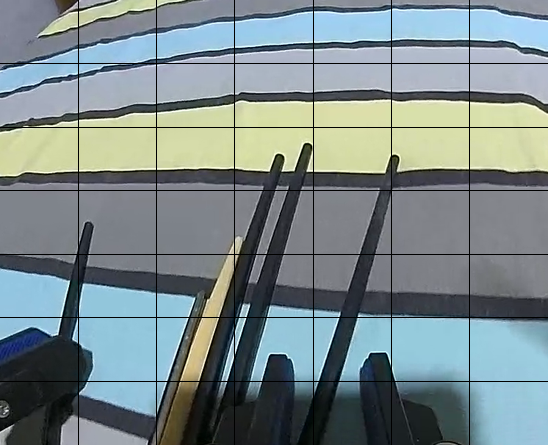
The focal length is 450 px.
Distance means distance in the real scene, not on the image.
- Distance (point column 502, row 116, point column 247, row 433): 0.16 m.
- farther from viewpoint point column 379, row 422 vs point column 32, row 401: Point column 32, row 401.
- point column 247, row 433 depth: 0.09 m.
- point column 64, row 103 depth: 0.28 m.
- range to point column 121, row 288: 0.16 m.
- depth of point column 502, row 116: 0.17 m.
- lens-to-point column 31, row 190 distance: 0.22 m.
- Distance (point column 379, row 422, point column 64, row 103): 0.28 m.
